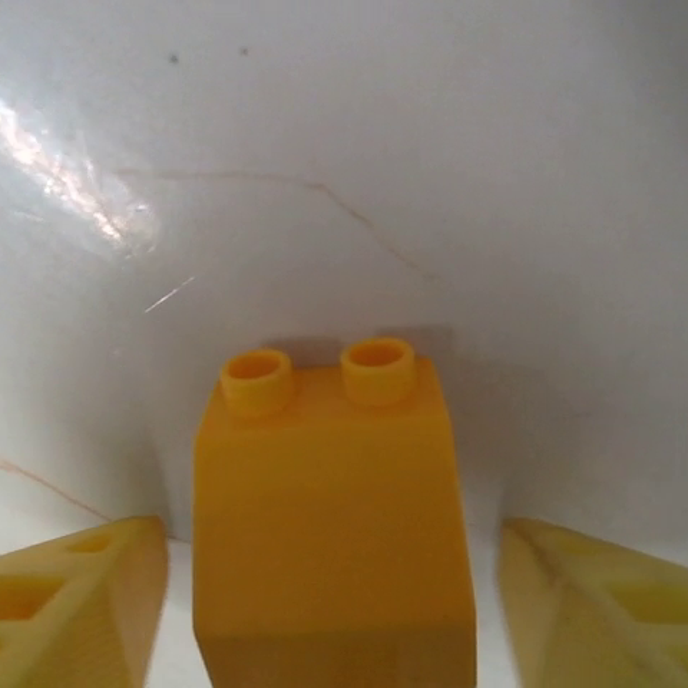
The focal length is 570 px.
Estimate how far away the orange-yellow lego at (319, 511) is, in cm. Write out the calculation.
Physical size ≈ 3.1 cm
Edge pixels: (192, 511), (463, 511)
Apparent size = 463 − 192 = 271 px
Depth = focal length × physical size ÷ apparent size = 570 × 3.1 ÷ 271 = 6.5 cm
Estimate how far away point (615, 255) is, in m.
0.074
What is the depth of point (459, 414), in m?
0.086
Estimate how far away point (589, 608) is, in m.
0.064
